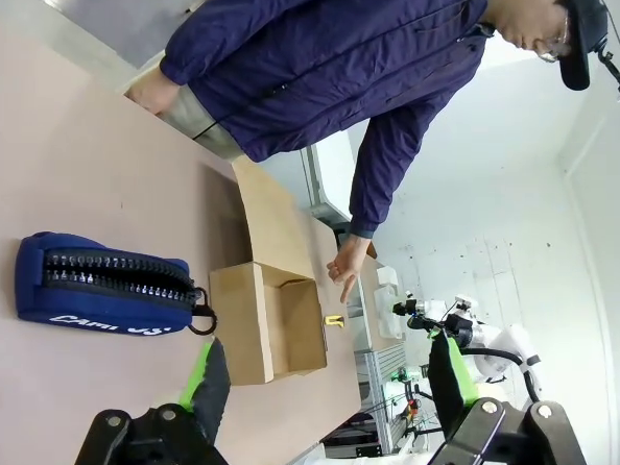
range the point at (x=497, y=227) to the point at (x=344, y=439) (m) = 2.27
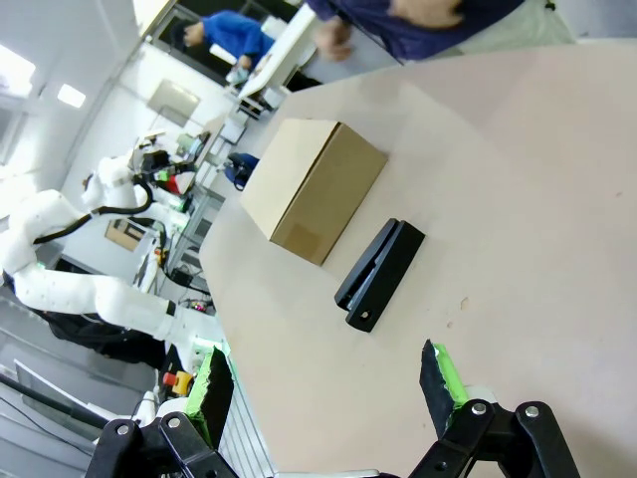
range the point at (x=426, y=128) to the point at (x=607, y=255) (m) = 0.30
